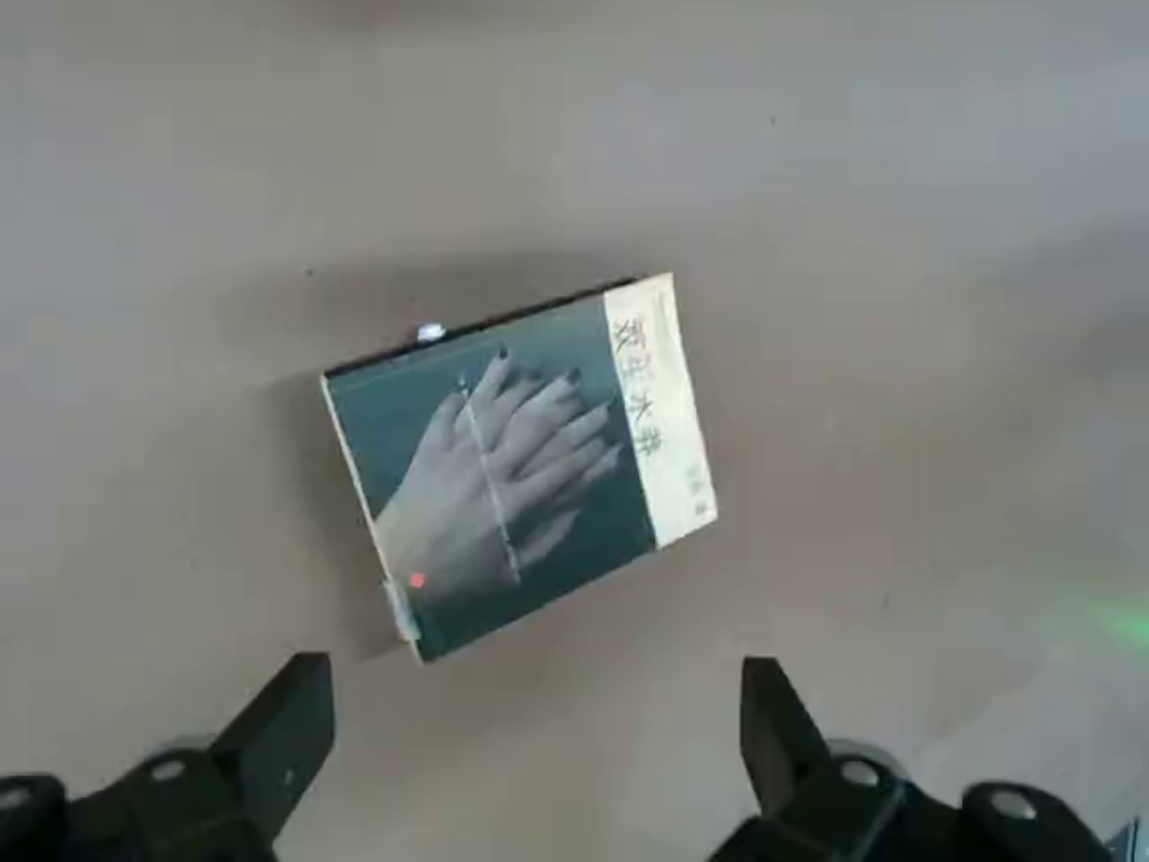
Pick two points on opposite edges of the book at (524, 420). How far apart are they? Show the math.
Real size ≈ 16.5 cm
Edges: (493, 320), (576, 587)
Size in the image = √((576 - 493)² + (587 - 320)²) = 280 px
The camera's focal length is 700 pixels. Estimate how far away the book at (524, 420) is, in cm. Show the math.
Depth = focal length · real size / size in the image = 700 · 16.5 / 280 = 41.2 cm
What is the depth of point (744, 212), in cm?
44.6
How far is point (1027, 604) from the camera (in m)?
0.690
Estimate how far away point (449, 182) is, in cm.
36.2
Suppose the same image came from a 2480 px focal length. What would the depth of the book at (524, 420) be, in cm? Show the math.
Depth = focal length · real size / size in the image = 2480 · 16.5 / 280 = 146.1 cm
